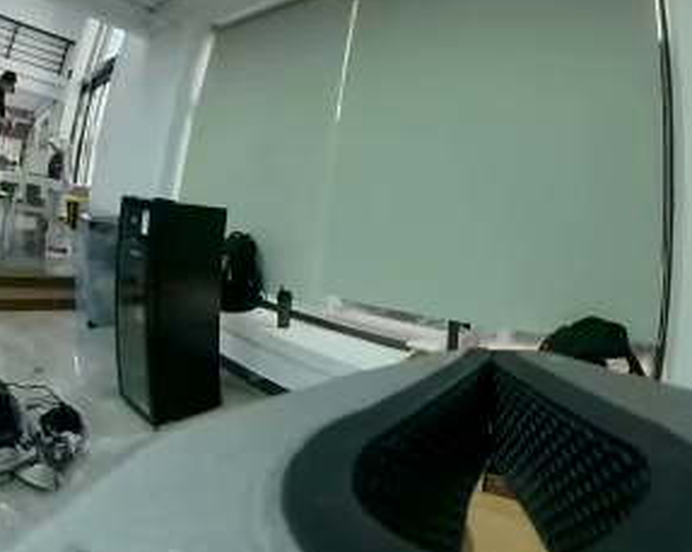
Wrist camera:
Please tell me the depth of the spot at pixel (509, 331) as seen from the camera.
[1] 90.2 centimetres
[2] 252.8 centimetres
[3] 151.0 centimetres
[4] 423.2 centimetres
3
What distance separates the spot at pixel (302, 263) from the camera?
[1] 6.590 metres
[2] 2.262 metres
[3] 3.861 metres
2
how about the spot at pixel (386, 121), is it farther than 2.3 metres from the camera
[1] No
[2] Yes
1
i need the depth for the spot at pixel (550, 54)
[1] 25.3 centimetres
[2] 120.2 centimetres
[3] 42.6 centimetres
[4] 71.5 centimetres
2
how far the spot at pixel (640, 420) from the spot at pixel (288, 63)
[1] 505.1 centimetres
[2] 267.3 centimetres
2
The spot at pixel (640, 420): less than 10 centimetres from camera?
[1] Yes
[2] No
1
